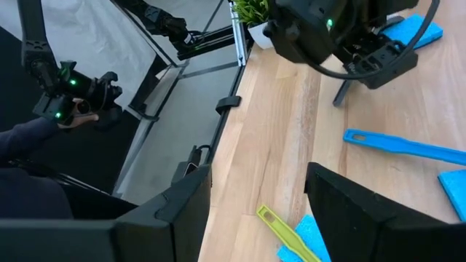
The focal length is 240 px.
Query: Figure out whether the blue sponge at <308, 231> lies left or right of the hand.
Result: Right
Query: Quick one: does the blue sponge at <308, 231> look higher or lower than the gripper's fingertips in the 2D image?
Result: Lower
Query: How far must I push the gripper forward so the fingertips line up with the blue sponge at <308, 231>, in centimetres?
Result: 12.3 centimetres
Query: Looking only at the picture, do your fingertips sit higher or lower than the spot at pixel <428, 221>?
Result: Higher
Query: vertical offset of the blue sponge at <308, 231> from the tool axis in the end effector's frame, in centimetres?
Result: Down 15.2 centimetres
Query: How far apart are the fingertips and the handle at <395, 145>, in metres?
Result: 0.252 metres
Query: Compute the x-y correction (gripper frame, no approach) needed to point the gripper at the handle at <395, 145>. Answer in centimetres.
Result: Right 18.4 centimetres / down 5.7 centimetres
